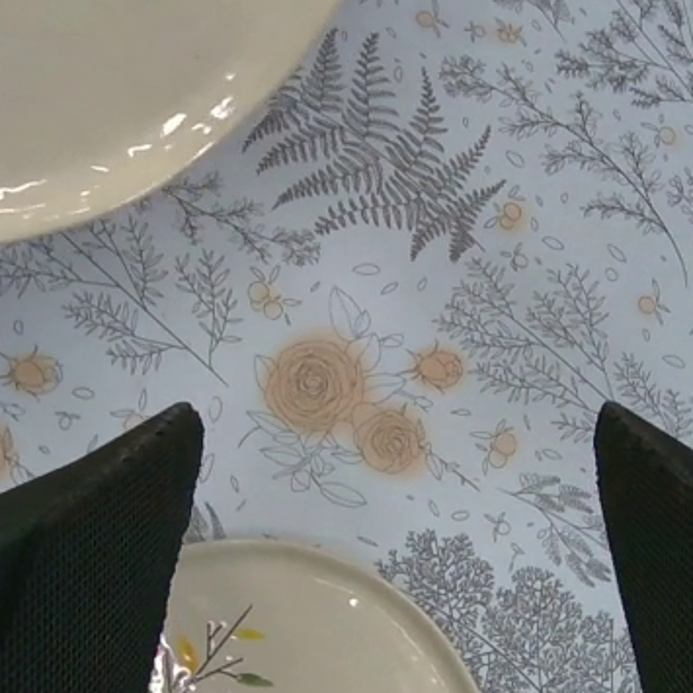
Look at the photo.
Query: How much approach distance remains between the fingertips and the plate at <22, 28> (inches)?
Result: Approximately 3.8 inches
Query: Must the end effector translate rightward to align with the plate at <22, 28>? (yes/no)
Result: No
